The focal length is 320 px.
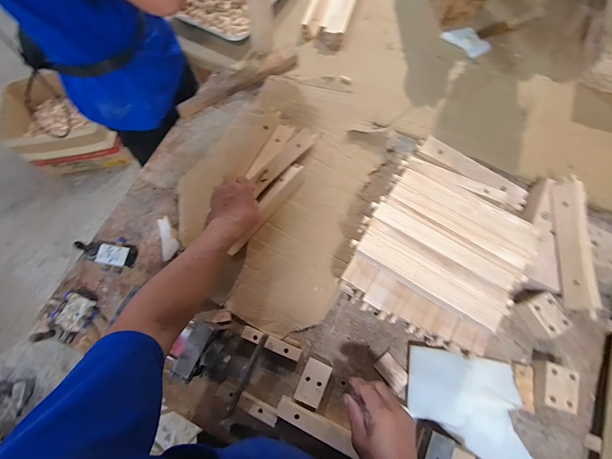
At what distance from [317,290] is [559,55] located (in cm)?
90.0

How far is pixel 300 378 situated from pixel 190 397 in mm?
231

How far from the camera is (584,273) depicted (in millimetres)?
570

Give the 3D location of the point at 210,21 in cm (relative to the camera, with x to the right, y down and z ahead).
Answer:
(-27.1, -59.0, 90.1)

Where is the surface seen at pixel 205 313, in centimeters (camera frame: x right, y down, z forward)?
(-21.1, 17.4, 66.2)

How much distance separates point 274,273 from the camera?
696 mm

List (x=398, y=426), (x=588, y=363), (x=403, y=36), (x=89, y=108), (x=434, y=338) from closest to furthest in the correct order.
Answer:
(x=398, y=426)
(x=434, y=338)
(x=588, y=363)
(x=89, y=108)
(x=403, y=36)

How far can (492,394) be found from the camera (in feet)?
1.92

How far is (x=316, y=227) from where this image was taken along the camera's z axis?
2.376 feet

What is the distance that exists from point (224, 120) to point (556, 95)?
2.798 feet

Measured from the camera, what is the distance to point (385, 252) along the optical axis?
1.775 ft

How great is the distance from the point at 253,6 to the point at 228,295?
2.136 ft

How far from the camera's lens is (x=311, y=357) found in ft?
2.09

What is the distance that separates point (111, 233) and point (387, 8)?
3.143 feet

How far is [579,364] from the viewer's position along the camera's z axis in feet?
1.99

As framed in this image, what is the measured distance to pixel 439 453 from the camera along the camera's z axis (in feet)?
1.73

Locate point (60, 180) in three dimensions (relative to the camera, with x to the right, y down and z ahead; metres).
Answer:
(-1.353, -0.268, 1.747)

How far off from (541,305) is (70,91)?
113.9 cm

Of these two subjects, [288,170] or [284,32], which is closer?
[288,170]

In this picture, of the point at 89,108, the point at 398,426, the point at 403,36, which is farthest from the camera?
the point at 403,36

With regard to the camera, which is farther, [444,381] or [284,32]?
[284,32]

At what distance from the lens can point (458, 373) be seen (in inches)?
23.54

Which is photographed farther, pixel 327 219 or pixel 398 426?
pixel 327 219
